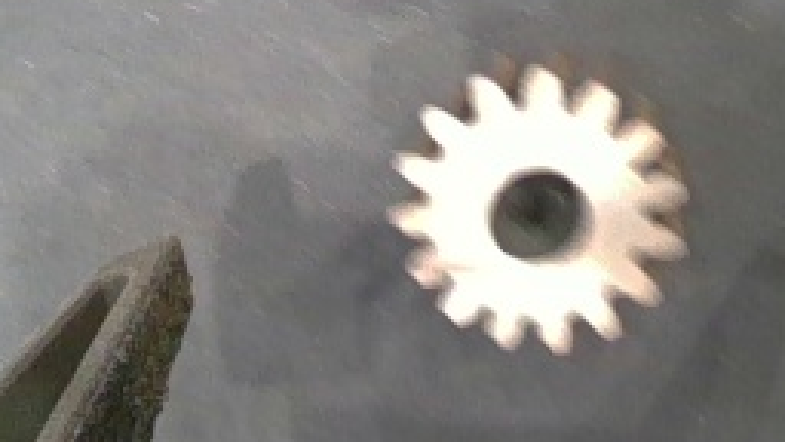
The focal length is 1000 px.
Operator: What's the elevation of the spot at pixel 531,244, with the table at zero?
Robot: 0.019 meters.
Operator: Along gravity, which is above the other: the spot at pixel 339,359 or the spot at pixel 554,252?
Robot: The spot at pixel 554,252.
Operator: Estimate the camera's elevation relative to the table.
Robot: 0.165 meters.
